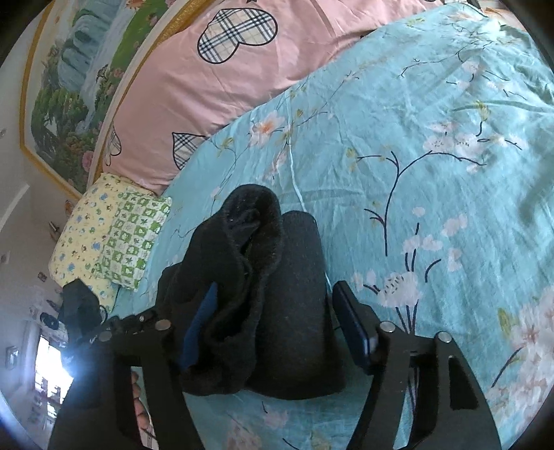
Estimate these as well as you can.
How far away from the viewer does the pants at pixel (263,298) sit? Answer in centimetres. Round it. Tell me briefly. Roughly 10 centimetres from the viewpoint.
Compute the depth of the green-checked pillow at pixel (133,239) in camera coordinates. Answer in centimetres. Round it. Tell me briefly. I'd estimate 58 centimetres.
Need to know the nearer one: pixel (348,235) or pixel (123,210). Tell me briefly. The nearer one is pixel (348,235).
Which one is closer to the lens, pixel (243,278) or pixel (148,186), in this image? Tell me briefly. Pixel (243,278) is nearer the lens.
